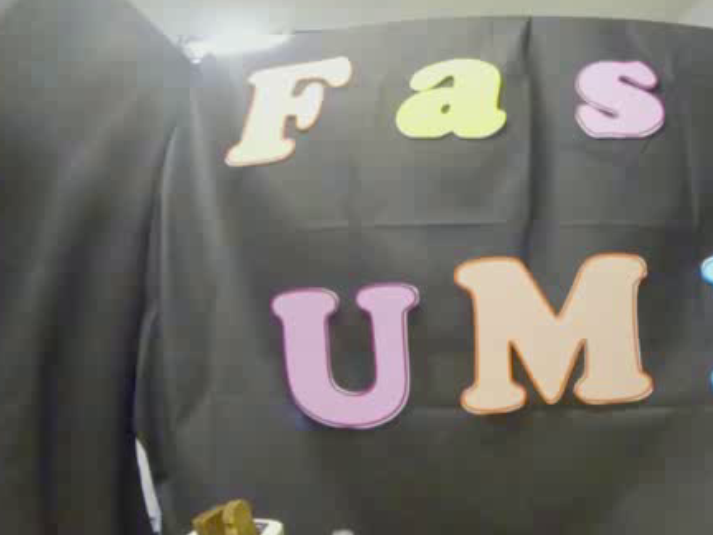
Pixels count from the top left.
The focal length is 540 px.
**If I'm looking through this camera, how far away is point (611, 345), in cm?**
88.7 cm, roughly.

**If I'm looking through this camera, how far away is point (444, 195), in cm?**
109.0 cm, roughly.

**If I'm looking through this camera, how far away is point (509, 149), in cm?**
108.7 cm, roughly.

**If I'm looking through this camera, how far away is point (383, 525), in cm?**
90.6 cm, roughly.

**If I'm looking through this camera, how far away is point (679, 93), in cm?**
102.3 cm, roughly.

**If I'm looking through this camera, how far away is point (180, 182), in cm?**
127.6 cm, roughly.

